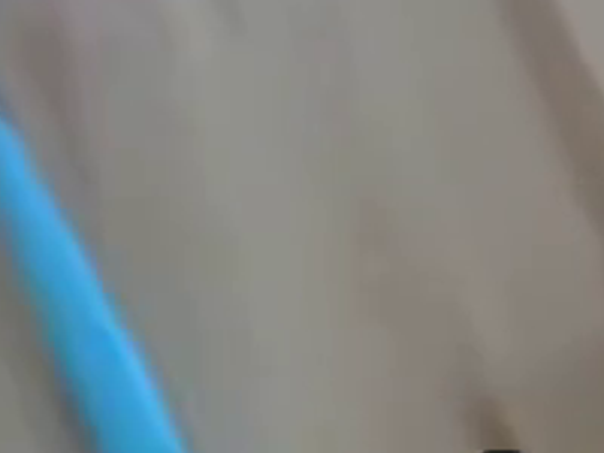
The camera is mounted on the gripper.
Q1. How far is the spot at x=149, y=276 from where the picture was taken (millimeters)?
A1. 224 mm

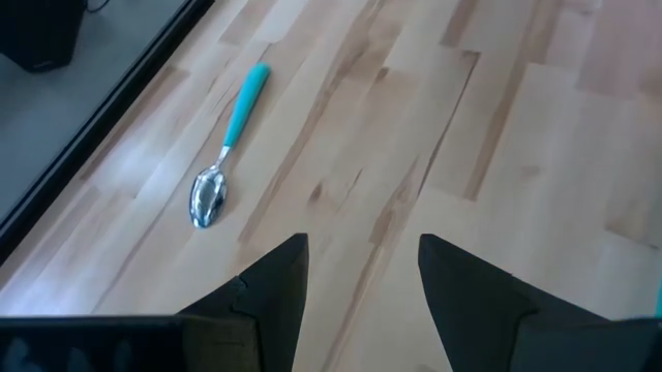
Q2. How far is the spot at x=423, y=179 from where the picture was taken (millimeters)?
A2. 288 mm

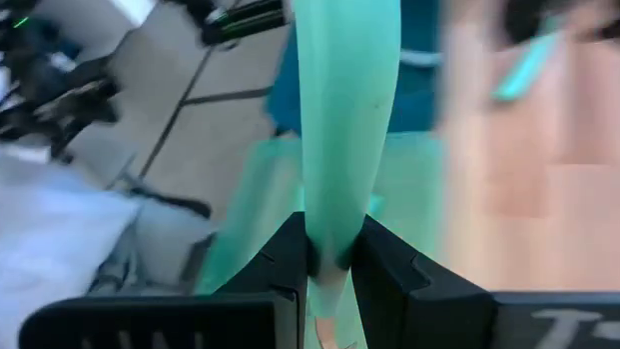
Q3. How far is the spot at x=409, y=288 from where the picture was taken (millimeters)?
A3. 62 mm

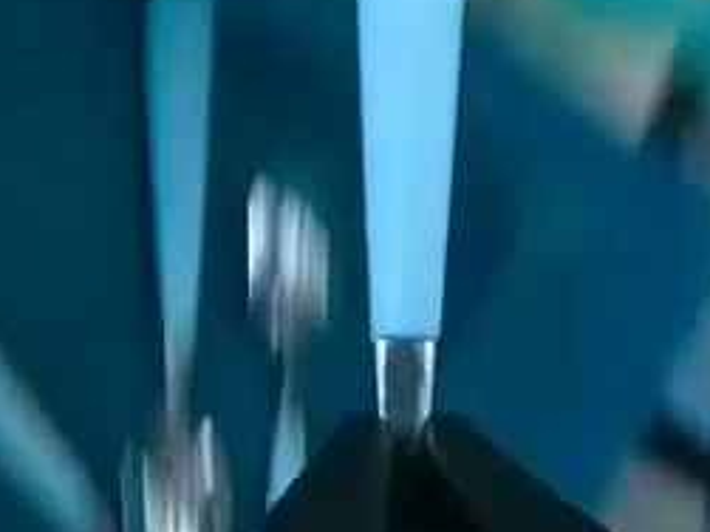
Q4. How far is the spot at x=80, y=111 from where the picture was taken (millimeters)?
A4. 212 mm

